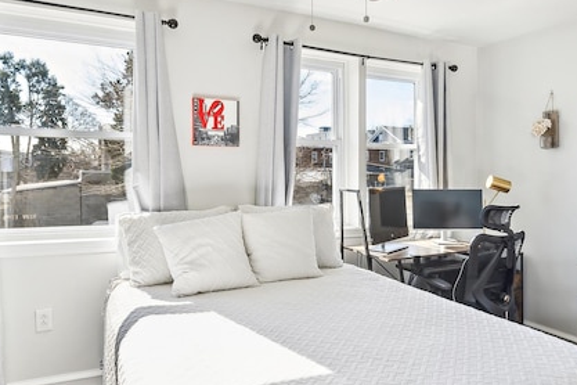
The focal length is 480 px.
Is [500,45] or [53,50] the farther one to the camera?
[500,45]

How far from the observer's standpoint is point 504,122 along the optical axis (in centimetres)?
404

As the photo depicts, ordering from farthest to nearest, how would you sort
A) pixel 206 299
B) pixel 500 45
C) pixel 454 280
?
pixel 500 45
pixel 454 280
pixel 206 299

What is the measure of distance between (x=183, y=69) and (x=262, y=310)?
1727mm

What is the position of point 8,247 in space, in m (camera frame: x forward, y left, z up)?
(2.71, 1.54, -0.30)

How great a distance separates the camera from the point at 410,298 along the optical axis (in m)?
2.25

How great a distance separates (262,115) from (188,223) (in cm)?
105

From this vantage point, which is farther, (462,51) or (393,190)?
(462,51)

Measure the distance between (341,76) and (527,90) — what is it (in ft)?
5.10

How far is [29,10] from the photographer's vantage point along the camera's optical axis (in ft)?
9.08

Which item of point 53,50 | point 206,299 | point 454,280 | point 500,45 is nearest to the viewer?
point 206,299

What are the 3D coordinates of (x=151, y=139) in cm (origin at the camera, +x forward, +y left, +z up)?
(292, 82, 32)

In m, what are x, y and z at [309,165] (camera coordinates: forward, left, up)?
(3.71, -0.17, 0.21)

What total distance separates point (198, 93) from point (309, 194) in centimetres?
116

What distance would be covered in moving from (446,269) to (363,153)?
1095mm

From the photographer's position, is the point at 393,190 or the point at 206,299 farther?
the point at 393,190

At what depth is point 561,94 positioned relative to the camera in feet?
11.7

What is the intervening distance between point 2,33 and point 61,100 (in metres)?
0.47

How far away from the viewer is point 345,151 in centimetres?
381

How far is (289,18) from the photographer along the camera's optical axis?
3.44 m

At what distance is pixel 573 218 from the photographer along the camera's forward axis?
351 centimetres

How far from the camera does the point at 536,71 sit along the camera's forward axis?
376cm

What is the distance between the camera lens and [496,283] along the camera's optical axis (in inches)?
116
